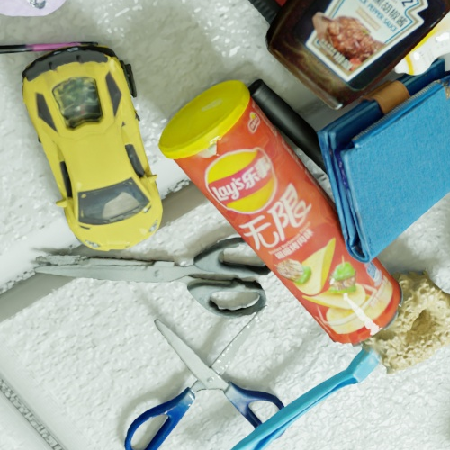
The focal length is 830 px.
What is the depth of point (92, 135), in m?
0.535
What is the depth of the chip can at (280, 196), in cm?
59.7
